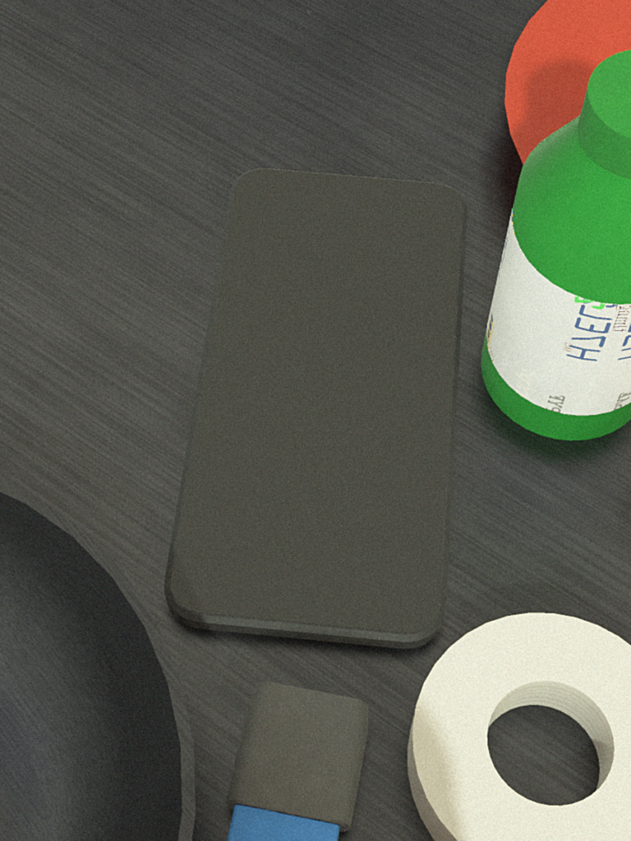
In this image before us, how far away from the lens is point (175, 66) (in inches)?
18.93

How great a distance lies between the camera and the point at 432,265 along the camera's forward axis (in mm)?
428

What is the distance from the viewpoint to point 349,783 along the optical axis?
34.3 centimetres

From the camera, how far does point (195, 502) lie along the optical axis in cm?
38.4

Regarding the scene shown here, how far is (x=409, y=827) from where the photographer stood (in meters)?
0.35

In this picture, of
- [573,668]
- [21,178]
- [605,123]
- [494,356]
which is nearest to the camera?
[605,123]

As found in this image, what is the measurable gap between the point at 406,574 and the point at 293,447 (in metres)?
0.05

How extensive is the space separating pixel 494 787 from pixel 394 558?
7.1 cm

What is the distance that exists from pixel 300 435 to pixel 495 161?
0.13 metres

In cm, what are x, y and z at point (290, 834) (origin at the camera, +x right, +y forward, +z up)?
(-0.6, 33.7, -10.3)

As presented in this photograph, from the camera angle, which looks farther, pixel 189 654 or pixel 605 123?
pixel 189 654

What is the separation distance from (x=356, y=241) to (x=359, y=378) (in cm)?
5.1

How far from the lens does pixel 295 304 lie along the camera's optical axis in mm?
419

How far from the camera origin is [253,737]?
0.35m

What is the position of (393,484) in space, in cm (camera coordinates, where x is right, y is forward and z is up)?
(2.3, 38.8, -1.8)

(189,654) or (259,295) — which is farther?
(259,295)

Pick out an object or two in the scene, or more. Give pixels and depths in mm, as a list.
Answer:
- phone (324, 414): 400 mm

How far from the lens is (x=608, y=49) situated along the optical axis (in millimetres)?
475
